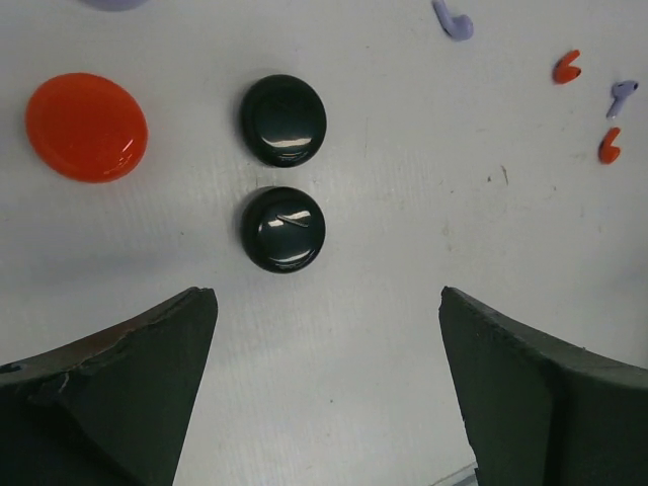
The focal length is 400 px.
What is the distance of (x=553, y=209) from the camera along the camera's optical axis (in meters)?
0.326

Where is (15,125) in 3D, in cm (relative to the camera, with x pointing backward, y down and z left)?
(-18.0, -5.6, 14.2)

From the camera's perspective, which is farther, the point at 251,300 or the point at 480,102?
the point at 480,102

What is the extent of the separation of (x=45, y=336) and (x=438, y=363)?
10.00 inches

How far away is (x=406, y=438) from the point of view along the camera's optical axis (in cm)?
30.0

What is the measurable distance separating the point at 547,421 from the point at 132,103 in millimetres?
201

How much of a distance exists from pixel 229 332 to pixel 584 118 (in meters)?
0.327

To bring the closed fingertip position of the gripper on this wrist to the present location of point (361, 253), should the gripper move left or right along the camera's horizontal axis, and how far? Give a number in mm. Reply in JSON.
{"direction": "right", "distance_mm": 24}

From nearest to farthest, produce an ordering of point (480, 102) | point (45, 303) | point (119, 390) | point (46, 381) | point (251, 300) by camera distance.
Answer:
point (46, 381) → point (119, 390) → point (45, 303) → point (251, 300) → point (480, 102)

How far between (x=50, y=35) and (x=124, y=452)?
189mm

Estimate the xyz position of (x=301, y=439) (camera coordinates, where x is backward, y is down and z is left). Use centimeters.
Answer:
(-26.4, 12.9, 1.6)

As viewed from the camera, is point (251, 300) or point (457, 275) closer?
point (251, 300)

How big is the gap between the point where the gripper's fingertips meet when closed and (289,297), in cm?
9.9

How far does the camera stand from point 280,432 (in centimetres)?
25.7

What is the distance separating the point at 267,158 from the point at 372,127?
0.077 metres

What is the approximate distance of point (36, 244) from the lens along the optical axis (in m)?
0.190

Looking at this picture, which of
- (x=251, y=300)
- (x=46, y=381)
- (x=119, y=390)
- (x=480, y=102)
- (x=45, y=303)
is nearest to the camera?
(x=46, y=381)

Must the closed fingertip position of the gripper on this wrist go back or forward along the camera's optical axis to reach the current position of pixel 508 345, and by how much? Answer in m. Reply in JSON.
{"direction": "back", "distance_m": 0.059}

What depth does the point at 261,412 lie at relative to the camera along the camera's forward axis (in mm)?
250

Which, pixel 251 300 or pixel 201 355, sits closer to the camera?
pixel 201 355

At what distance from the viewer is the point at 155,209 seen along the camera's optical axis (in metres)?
0.208

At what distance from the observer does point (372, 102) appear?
248 millimetres

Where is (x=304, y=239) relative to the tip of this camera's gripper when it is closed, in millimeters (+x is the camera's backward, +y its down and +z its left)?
(-76, -22, 12)

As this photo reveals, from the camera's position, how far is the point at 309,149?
0.719ft

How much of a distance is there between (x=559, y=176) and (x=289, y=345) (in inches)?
10.12

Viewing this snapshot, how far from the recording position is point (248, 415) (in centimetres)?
24.6

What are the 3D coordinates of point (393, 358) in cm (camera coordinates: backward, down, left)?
(-28.3, 8.0, -4.9)
